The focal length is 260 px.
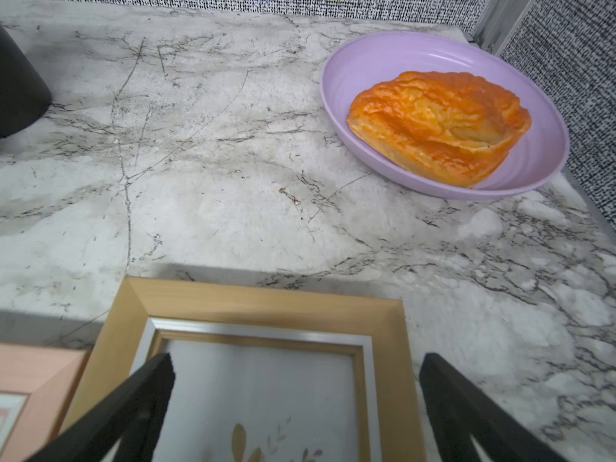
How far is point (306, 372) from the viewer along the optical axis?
0.13m

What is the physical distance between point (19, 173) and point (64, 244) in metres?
0.07

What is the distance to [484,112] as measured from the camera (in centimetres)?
19.5

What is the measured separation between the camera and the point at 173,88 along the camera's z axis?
0.773 feet

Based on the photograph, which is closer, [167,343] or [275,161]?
[167,343]

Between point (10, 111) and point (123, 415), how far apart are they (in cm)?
23.8

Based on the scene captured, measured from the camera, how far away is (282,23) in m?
0.33

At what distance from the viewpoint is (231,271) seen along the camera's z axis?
0.15 meters

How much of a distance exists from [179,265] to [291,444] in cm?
10.4

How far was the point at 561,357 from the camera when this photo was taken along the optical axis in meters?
0.15

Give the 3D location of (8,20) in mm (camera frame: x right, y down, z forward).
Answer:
(-333, -218, 271)

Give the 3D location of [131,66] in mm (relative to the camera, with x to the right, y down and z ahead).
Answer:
(-175, -151, 246)

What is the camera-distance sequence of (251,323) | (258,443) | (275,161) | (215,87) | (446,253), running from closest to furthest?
1. (258,443)
2. (251,323)
3. (446,253)
4. (275,161)
5. (215,87)

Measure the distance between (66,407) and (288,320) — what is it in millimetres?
105

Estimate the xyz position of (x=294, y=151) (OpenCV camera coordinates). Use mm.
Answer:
(-11, -60, 209)

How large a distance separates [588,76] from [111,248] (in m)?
0.45

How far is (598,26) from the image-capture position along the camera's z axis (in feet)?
0.87

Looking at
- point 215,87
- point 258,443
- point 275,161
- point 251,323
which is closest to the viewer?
point 258,443

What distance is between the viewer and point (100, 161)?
0.18 meters

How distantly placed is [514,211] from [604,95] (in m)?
0.18

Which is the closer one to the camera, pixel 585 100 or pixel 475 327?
pixel 475 327

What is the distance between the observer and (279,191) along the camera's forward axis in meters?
0.19
